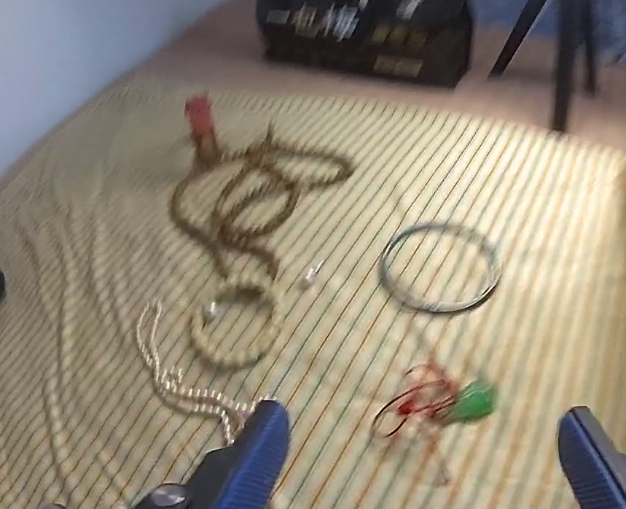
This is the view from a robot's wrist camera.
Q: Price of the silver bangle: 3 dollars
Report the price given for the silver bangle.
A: 3 dollars
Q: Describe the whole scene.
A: Several pieces of jewelry, including beaded strands, ring-shaped bangles and a green piece on a reddish cord, are spread out on a cloth. Two blue gripper fingers reach in from the bottom edge. A black box and some dark legs stand in the background.
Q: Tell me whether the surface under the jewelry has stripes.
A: Yes, the surface is covered with a striped cloth.
Q: please estimate depth for pixel [99, 96]
Answer in inches. A rough figure will do. Answer in JSON.
A: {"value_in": 21}
Q: What's the z-distance of pixel [126, 313] from the camera? Answer in inches. A rough figure will do. Answer in JSON.
A: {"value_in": 11}
Q: Camera-wise, pixel [400, 187] or the green pendant located at [474, 401], which is closer? Answer in JSON.
A: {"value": "green pendant located at [474, 401]"}
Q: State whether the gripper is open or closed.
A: It is open.
